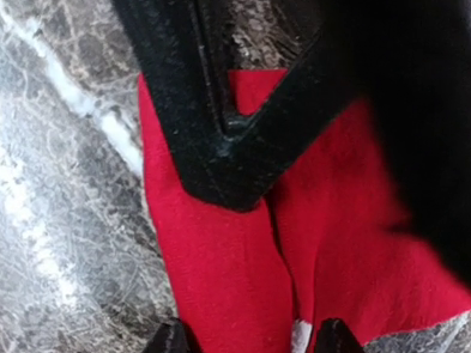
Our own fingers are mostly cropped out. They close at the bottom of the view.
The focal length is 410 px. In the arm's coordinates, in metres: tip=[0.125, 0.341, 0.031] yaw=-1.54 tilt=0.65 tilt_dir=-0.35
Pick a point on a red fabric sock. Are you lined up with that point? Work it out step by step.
Red fabric sock: at (334, 259)
Where the gripper would land, going straight down: (241, 326)
Error right in the picture ~ 0.026 m
Error up in the picture ~ 0.013 m
Picture right, in the arm's axes = (cos(yaw), sin(yaw)) = (cos(-1.54), sin(-1.54)) = (0.031, -1.000)
Picture up, in the arm's axes = (-sin(yaw), cos(yaw)) = (1.000, 0.031)
Move = error right * picture right + error up * picture up = 0.026 * (0.031, -1.000) + 0.013 * (1.000, 0.031) = (0.014, -0.026) m
Target = tip + move = (0.125, 0.341) + (0.014, -0.026) = (0.139, 0.315) m
Length of the move = sqrt(0.014**2 + (-0.026)**2) = 0.030 m
Lined up (within 0.02 m)? 0.030 >= 0.02, so no
